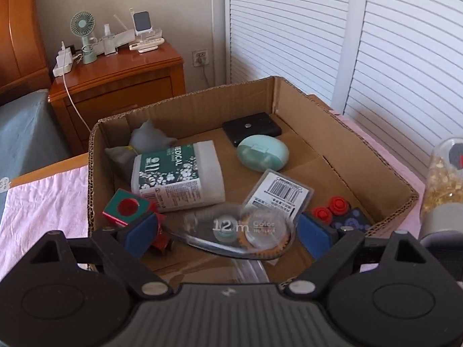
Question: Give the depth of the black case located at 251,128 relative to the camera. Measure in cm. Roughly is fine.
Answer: The camera is 33 centimetres from the black case located at 251,128.

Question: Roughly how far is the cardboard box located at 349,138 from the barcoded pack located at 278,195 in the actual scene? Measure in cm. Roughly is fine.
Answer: Somewhere around 9 centimetres.

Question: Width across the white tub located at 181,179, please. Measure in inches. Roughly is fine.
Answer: 3 inches wide.

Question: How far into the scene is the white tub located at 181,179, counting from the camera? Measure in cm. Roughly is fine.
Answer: Looks like 21 centimetres.

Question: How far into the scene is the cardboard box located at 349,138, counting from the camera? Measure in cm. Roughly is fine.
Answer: Depth: 23 centimetres.

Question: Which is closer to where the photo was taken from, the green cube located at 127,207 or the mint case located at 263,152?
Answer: The green cube sits closer.

